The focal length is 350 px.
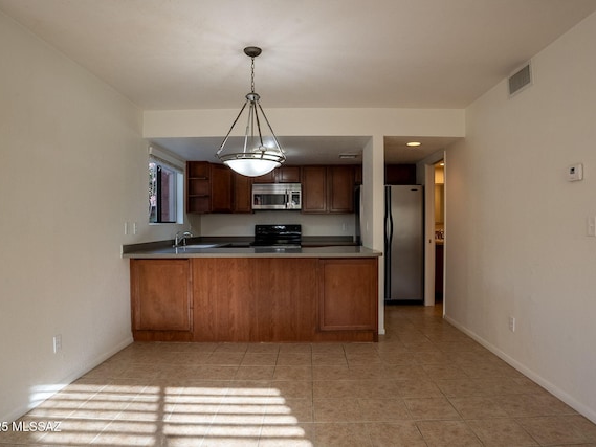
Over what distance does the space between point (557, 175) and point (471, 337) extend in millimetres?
1899

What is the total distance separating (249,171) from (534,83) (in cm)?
219

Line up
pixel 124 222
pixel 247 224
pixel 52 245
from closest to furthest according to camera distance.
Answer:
pixel 52 245 → pixel 124 222 → pixel 247 224

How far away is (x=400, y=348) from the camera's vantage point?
3.23 m

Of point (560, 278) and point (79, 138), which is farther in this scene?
point (79, 138)

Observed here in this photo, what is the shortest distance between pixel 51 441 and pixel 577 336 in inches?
122

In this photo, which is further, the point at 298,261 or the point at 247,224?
the point at 247,224

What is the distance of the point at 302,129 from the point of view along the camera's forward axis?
3676mm

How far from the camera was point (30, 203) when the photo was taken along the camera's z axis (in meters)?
2.24

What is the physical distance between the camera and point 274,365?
9.38 ft

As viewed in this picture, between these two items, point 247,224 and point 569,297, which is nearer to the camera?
point 569,297

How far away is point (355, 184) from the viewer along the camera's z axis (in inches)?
217

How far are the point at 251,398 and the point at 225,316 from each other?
1.22 meters

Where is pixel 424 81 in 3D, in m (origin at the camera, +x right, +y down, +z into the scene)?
(1.09, -1.22, 2.94)

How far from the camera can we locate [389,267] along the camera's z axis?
194 inches

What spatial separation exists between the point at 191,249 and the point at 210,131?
131 cm

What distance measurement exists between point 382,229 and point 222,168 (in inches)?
112

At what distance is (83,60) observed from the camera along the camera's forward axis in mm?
2639

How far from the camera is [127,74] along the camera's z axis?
2.88 m

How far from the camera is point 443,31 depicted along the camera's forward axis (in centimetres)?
218

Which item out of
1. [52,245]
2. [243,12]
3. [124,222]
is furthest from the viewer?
[124,222]

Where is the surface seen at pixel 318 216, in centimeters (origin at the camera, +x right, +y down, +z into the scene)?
(36, -13, 590)

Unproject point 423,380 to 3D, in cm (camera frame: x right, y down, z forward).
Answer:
(93, 116, 254)
